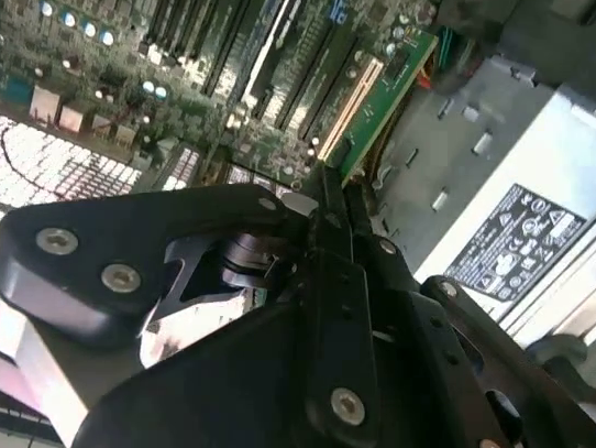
**how much further back is the spot at (395, 0) compared to the spot at (73, 389)
Tell me briefly.**
By about 0.234 m.

**How long would a straight line from the motherboard at pixel (119, 77) to the spot at (73, 389) be? Tell me briefly.**
Around 0.305 m.

**What's the distance from my viewpoint to the motherboard at pixel (119, 77)? Answer in a sentence.**
I'd say 0.321 m.

**Give me the depth of the spot at (576, 332). Answer in a sentence.**
I'd say 0.503 m.

**depth from camera for the spot at (125, 217)
Tell me briefly.**
0.087 m.

**The spot at (249, 424) and the spot at (112, 24): which is further from the camera? Answer in a sentence.**
The spot at (112, 24) is the more distant one.

